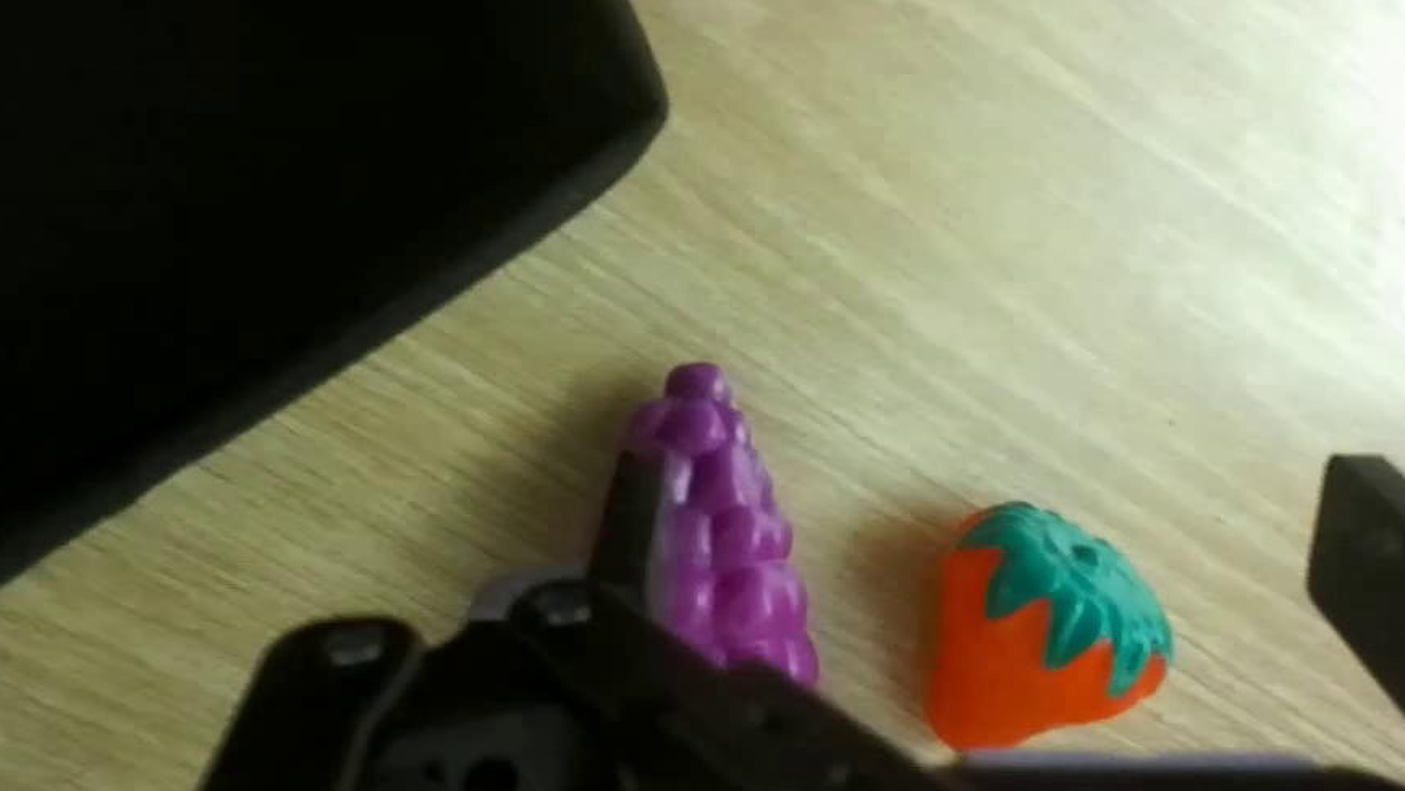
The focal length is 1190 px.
If you cut out the strawberry at column 1032, row 655 and the grape at column 734, row 542 and pasted them in a row keeping their left-to-right order, which would be leftmost, the grape at column 734, row 542 or the strawberry at column 1032, row 655?
A. the grape
B. the strawberry
A
If this photo were flipped horizontally, left to right, would the strawberry at column 1032, row 655 be on the right or left side of the grape at column 734, row 542?
A. right
B. left
B
